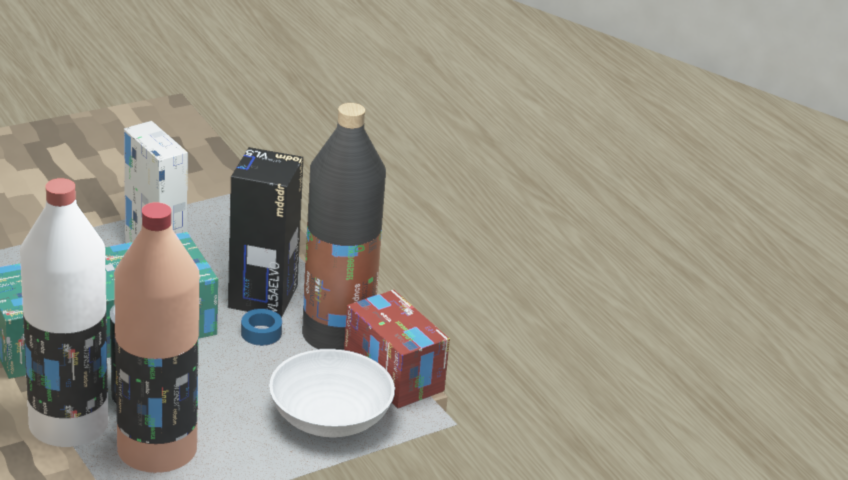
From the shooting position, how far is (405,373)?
7.082 ft

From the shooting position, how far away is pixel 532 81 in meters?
4.870

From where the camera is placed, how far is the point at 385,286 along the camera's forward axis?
403.7 centimetres

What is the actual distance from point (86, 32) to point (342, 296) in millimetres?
2871

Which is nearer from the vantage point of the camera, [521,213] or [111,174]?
[111,174]

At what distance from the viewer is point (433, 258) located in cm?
414.1

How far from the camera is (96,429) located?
82.32 inches

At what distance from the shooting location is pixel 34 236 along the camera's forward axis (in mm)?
1963

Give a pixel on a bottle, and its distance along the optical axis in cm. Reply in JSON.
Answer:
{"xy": [342, 229], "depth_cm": 216.7}

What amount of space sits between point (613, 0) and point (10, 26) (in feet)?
5.239

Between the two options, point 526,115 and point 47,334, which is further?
point 526,115

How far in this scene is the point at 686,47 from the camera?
5002mm

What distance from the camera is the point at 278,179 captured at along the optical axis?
7.291 ft

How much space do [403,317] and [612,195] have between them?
2278 mm

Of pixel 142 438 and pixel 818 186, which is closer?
pixel 142 438

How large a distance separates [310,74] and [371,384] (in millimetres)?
2703

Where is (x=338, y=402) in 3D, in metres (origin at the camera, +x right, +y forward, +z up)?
(-0.099, 2.178, -0.188)

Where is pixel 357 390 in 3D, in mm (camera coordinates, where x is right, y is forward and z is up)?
(-77, 2189, -175)
